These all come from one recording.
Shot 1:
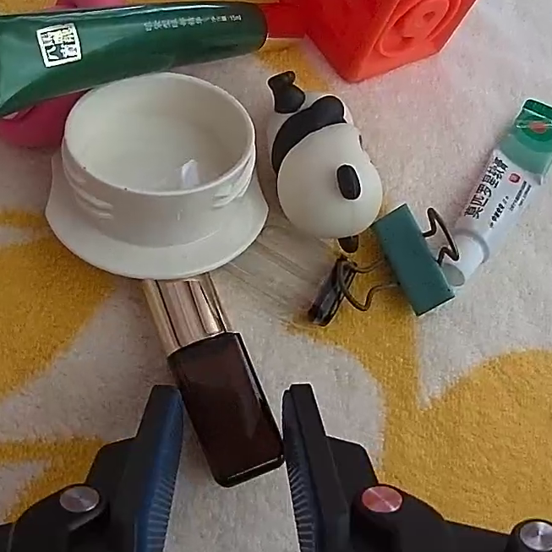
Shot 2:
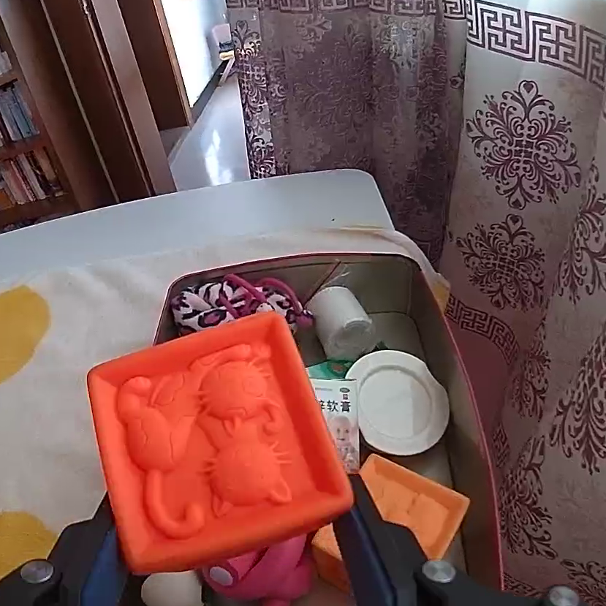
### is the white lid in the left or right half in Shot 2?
Right.

